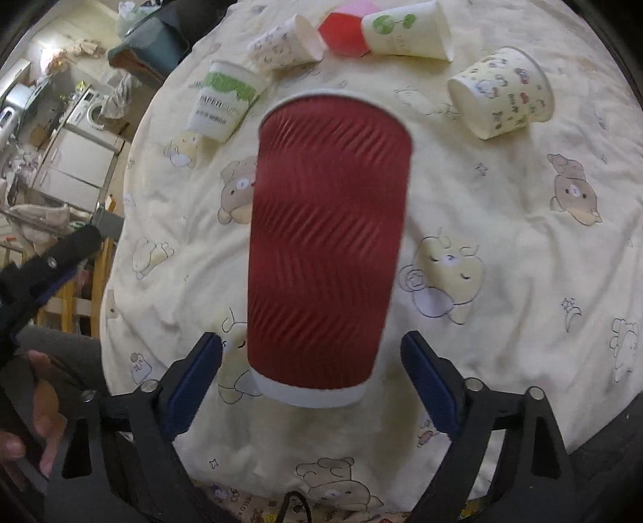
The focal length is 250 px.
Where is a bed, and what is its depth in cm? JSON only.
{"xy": [502, 225], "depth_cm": 12.4}
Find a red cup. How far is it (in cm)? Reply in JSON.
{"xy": [327, 249], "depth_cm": 8.8}
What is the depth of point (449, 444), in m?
0.105
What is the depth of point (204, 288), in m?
0.178
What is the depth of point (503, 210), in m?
0.127
